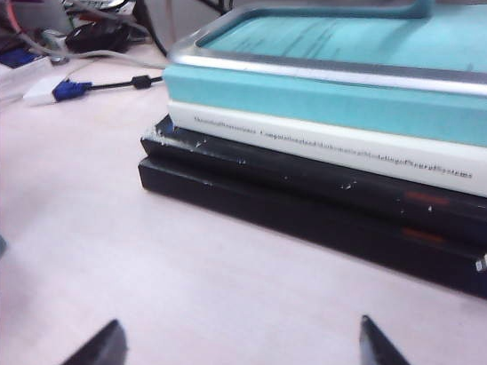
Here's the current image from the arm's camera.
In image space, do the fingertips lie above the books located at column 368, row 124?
No.
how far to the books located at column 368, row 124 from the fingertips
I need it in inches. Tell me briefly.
7.1 inches, roughly.
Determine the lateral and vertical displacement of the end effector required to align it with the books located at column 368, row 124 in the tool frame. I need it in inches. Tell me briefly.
Go 2.3 inches to the right and 1.1 inches down.
